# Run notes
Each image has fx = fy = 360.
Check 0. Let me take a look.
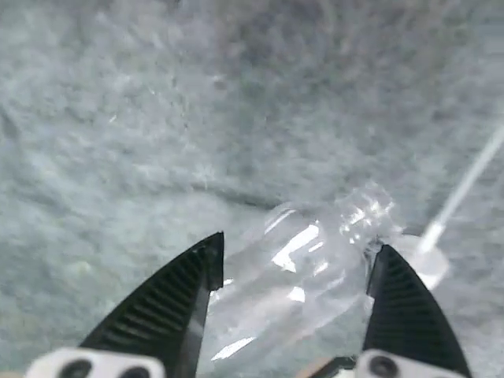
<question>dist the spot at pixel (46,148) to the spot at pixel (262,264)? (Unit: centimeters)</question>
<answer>10.2cm</answer>
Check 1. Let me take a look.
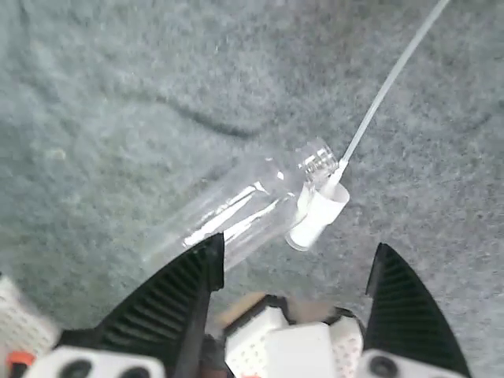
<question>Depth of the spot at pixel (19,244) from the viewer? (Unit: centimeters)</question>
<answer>23.1cm</answer>
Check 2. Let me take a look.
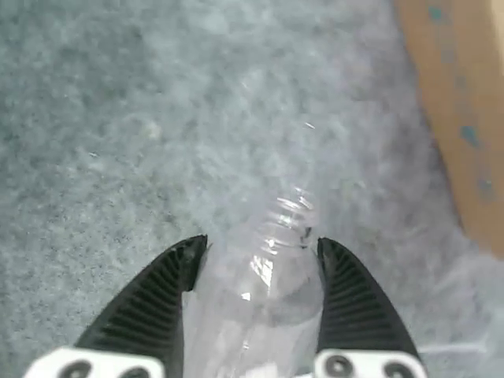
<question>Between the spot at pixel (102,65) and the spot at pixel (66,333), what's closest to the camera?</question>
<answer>the spot at pixel (102,65)</answer>
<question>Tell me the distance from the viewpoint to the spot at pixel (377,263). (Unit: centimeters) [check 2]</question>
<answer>18.4cm</answer>
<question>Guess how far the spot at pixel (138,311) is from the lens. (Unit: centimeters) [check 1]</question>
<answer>9.2cm</answer>
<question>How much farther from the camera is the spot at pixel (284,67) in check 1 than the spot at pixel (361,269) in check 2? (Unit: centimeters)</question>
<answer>5.6cm</answer>
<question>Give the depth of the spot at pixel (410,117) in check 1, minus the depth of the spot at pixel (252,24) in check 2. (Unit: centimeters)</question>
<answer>2.8cm</answer>
